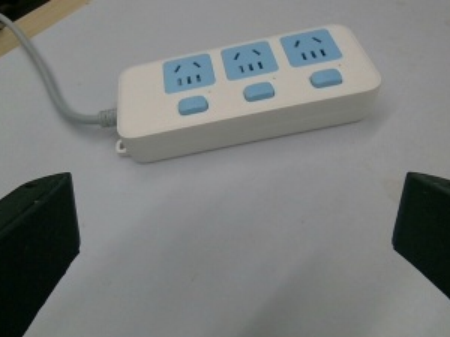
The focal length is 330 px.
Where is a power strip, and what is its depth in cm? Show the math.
Pixel: (287, 84)
Opposite edges: (118, 117), (374, 66)
Apparent span = sqrt((374 - 118)^2 + (117 - 66)^2) = 261 px
Physical span: about 16.5 cm
Depth = focal length * physical span / apparent span = 330 * 16.5 / 261 = 20.9 cm
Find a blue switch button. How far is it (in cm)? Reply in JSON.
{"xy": [258, 92], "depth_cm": 20.2}
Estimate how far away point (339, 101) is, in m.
0.198
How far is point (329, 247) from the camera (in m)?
0.174
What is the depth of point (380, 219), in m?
0.178
